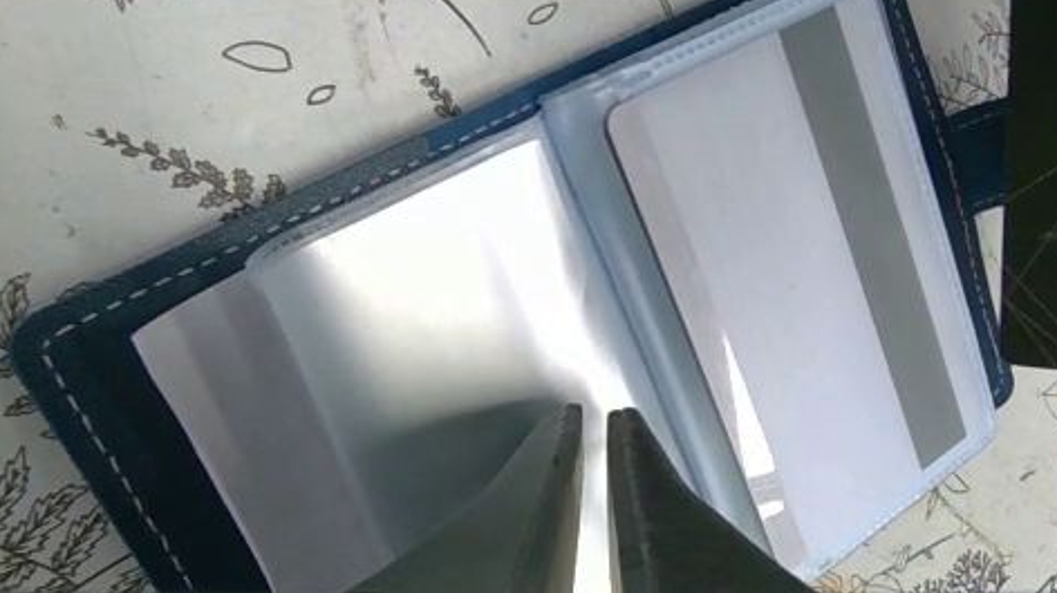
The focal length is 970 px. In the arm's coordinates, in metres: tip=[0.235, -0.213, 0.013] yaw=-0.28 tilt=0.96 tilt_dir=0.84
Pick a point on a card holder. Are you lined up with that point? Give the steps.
Card holder: at (72, 354)
Going straight down, the gripper lands at: (591, 423)
Error right in the image ~ -0.072 m
Error up in the image ~ 0.015 m
Image right, in the arm's axes = (cos(yaw), sin(yaw)) = (cos(-0.28), sin(-0.28)) = (0.961, -0.276)
Image up, in the arm's axes = (-sin(yaw), cos(yaw)) = (0.276, 0.961)
Move = error right * image right + error up * image up = -0.072 * (0.961, -0.276) + 0.015 * (0.276, 0.961) = (-0.065, 0.034) m
New position = tip + move = (0.235, -0.213) + (-0.065, 0.034) = (0.170, -0.179) m
Distance to move = sqrt((-0.065)**2 + 0.034**2) = 0.073 m
Lined up (within 0.02 m)? 0.073 >= 0.02, so no
